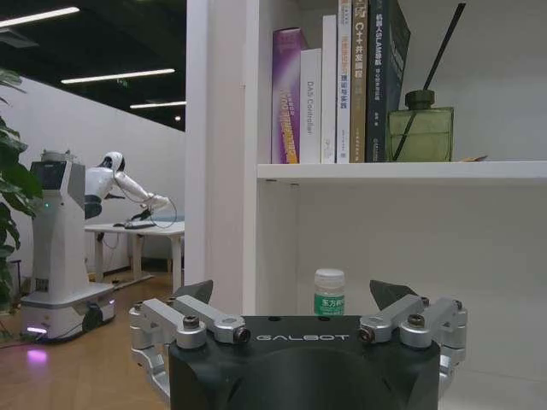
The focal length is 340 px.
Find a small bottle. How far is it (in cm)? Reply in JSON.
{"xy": [329, 281], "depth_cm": 43.3}
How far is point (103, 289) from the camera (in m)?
2.577
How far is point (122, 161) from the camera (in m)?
2.854
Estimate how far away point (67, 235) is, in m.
2.296
